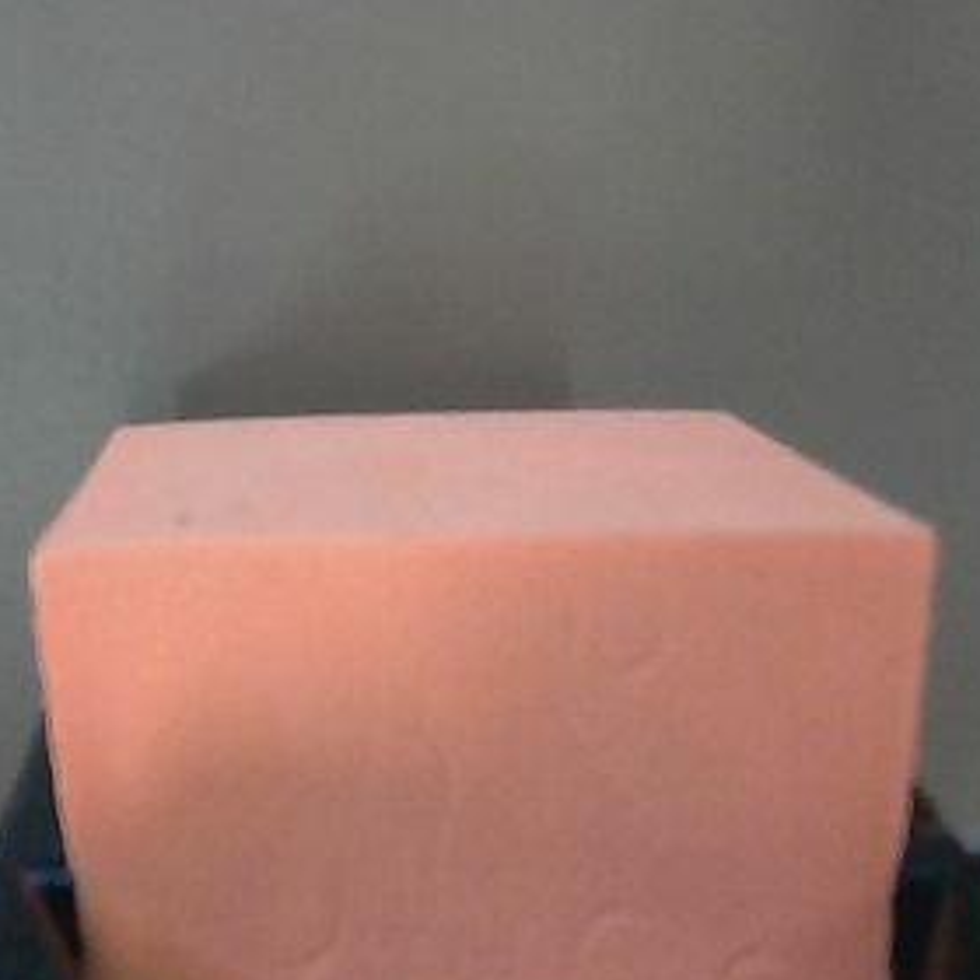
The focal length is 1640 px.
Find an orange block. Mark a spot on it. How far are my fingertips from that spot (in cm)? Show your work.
Where the fingertips would meet: pixel (444, 746), depth ≈ 15.9 cm
Orange block: pixel (481, 736), depth ≈ 11.3 cm
Forward = object depth - fingertip depth = 11.3 - 15.9 = -4.6 cm
Right of the fingertips ≈ -0.1 cm
Down from the fingertips ≈ -1.2 cm
Total distance = sqrt(forward^2 + right^2 + down^2) = sqrt((-4.6)^2 + (-0.1)^2 + (-1.2)^2) = 4.8 cm
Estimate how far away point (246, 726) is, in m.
0.11
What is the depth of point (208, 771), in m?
0.11
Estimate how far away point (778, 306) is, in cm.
18.0
